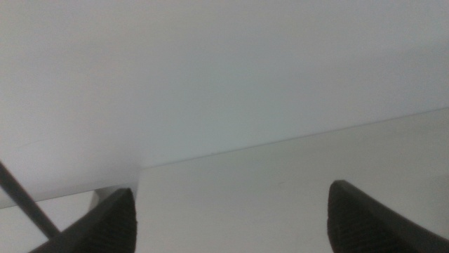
The distance separating the thin dark rod @ (25, 204) from the fingertips is 40.3cm.
